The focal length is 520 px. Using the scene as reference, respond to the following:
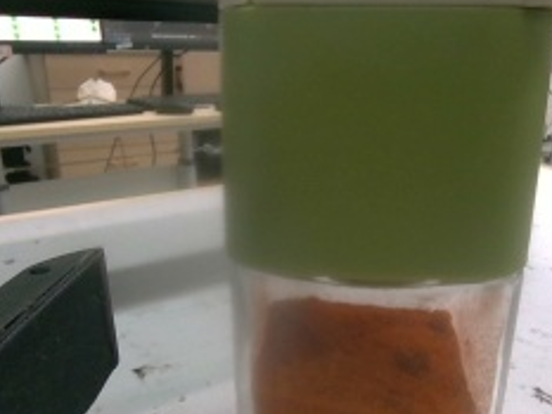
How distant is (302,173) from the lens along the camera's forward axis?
87 millimetres

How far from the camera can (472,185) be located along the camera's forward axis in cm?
8.4

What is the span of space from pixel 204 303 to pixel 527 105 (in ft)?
0.62

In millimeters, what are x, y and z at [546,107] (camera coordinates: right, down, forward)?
(47, -17, 87)

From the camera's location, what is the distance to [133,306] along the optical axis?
0.24m

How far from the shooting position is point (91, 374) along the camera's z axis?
85 mm

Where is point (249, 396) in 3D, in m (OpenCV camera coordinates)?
(-0.005, 0.041, 0.109)

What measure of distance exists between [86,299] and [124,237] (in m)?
0.26

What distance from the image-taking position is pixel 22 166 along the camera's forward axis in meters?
2.61

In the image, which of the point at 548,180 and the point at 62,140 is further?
the point at 62,140

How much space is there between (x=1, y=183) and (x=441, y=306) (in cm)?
159.9

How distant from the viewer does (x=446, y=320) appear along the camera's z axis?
0.09m

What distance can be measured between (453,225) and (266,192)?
0.03 meters

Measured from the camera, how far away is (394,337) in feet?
0.30

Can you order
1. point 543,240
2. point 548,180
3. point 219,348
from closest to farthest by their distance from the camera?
point 219,348 → point 543,240 → point 548,180

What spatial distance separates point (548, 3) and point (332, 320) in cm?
6.3

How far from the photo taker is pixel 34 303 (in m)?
0.07

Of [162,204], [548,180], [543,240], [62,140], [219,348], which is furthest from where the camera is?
[62,140]

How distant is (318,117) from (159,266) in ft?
0.74

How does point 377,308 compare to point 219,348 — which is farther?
point 219,348

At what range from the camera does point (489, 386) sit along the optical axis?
0.10 m

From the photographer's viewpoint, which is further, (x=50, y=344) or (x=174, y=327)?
(x=174, y=327)

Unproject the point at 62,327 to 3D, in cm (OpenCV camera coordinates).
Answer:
(-3.1, 1.8, 7.6)
